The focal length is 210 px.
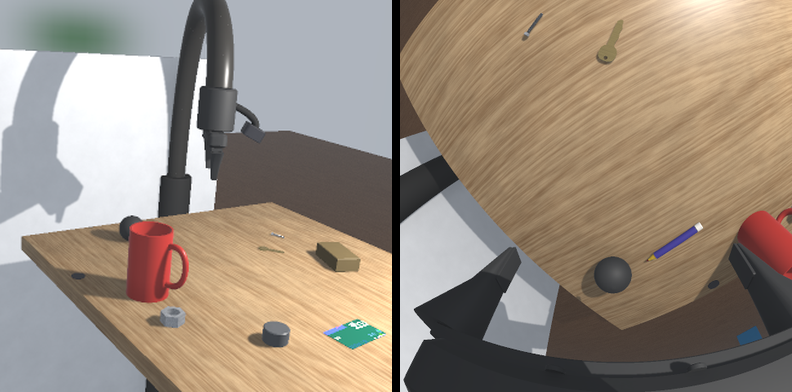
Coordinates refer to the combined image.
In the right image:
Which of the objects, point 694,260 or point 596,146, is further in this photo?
point 694,260

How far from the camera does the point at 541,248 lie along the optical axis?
289mm

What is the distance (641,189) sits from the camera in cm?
24.2

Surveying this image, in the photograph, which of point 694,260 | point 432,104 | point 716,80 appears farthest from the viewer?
point 694,260

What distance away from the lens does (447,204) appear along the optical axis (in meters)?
0.46

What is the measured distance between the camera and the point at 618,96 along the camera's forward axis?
0.651ft

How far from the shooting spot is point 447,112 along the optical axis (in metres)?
0.21

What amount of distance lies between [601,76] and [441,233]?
48.5cm

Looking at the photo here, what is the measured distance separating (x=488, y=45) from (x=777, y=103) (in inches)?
14.30

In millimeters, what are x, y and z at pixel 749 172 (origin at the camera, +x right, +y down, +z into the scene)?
(200, -31, 221)

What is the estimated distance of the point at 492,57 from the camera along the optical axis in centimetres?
18.3

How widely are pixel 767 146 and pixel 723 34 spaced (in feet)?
0.51

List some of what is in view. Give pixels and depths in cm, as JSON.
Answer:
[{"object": "pen", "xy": [676, 242], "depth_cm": 26.1}, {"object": "bolt", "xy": [533, 25], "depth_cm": 16.3}, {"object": "mug", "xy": [779, 242], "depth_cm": 18.1}, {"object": "key", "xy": [610, 45], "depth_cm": 17.3}, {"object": "coin", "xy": [713, 284], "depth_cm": 30.9}, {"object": "ball", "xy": [612, 275], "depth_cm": 24.5}]

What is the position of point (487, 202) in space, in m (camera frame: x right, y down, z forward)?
(-0.150, 0.009, 0.262)

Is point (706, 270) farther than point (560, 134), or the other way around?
point (706, 270)

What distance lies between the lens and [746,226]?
0.805 ft

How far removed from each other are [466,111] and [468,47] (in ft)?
0.27

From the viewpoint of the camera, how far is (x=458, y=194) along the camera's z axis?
0.51 m
